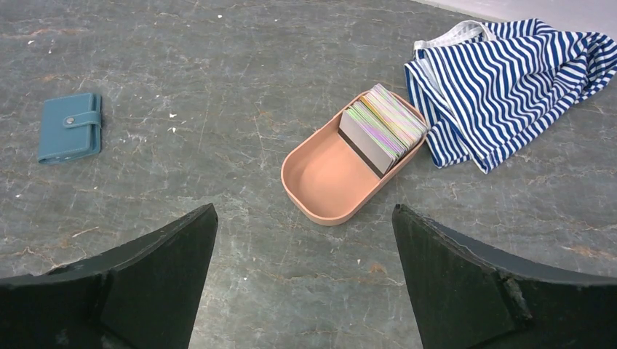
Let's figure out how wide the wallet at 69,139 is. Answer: 81 mm
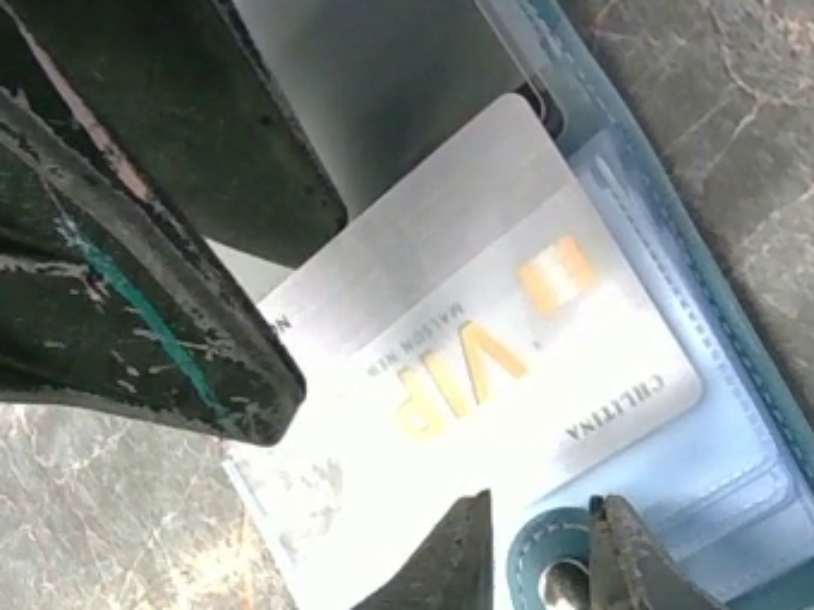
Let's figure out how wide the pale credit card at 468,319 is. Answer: 54 mm
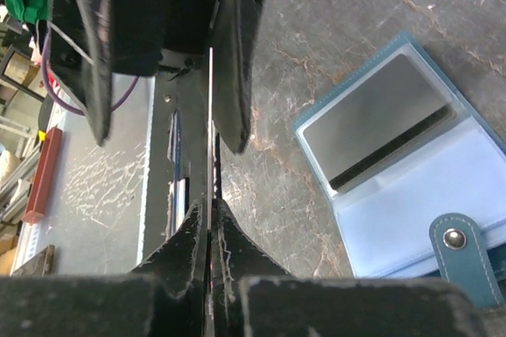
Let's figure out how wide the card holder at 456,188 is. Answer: 102 mm
